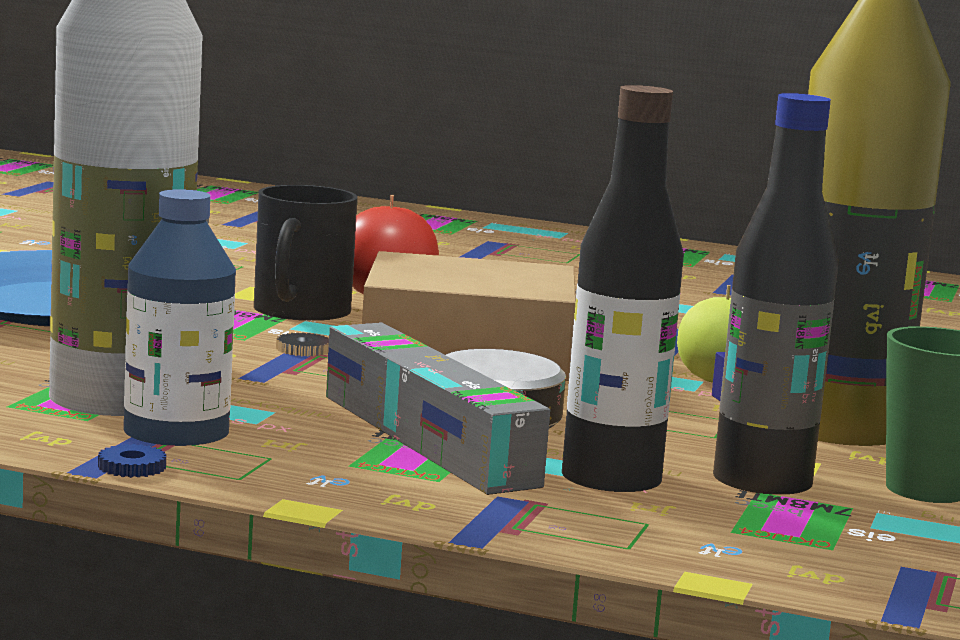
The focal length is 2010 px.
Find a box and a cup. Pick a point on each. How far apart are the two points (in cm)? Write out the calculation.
Box: pixel (439, 407), depth ≈ 118.6 cm
Cup: pixel (923, 413), depth ≈ 117.5 cm
Offset in the image plane ≈ 28.3 cm
Depth offset = 118.6 - 117.5 = 1.1 cm
Straight-line distance = √(offset in the image plane² + depth offset²) = √(28.3² + 1.1²) = 28.3 cm
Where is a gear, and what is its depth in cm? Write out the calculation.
Pixel: (132, 460)
Edges: (98, 461), (165, 461)
Apparent size = 165 - 98 = 67 px
Physical size ≈ 3.7 cm
Distance = focal length · physical size / apparent size = 2010 · 3.7 / 67 = 111.0 cm
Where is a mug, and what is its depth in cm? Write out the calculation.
Pixel: (305, 252)
Edges: (256, 250), (353, 255)
Apparent size = √((353 - 256)² + (255 - 250)²) = 97 px
Physical size ≈ 7.3 cm
Distance = focal length · physical size / apparent size = 2010 · 7.3 / 97 = 151.3 cm
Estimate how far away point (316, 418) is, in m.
1.27
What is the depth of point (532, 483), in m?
1.16
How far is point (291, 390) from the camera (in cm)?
132.5
